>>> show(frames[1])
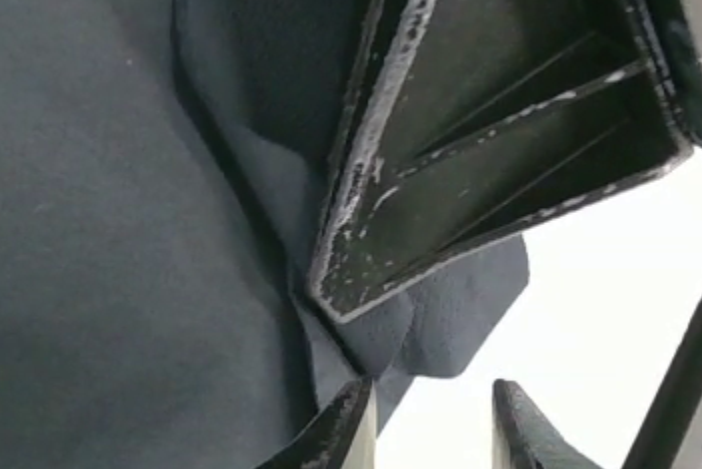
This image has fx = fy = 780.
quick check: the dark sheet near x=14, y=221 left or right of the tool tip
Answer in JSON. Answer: {"estimate": "left"}
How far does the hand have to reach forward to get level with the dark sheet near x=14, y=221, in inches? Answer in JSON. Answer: {"estimate_in": 0.4}
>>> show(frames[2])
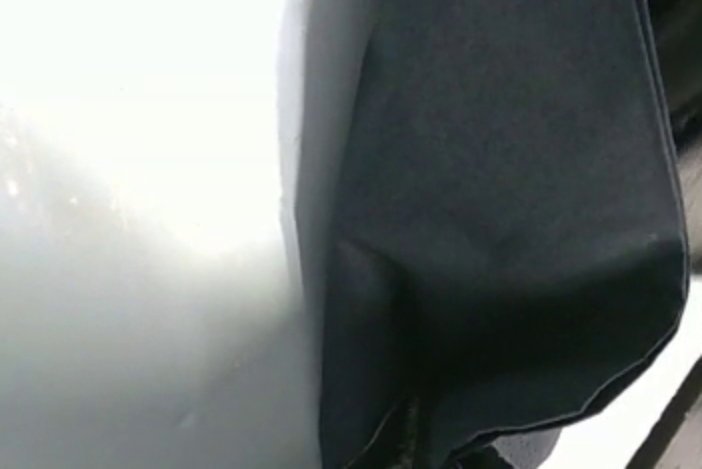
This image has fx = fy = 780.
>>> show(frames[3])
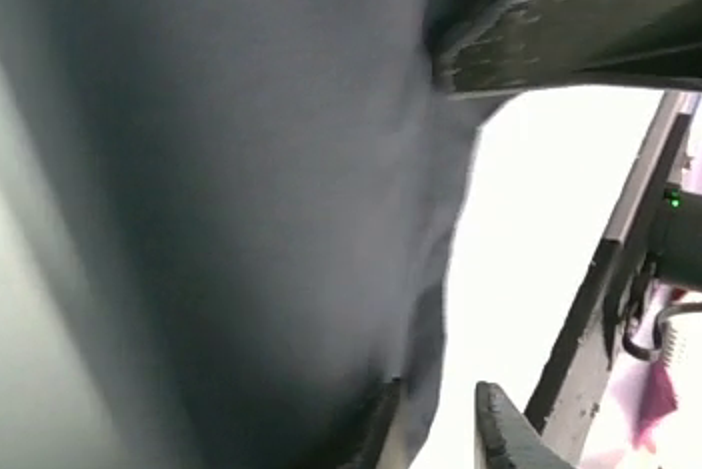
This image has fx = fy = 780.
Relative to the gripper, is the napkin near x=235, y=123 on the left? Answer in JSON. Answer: {"estimate": true}
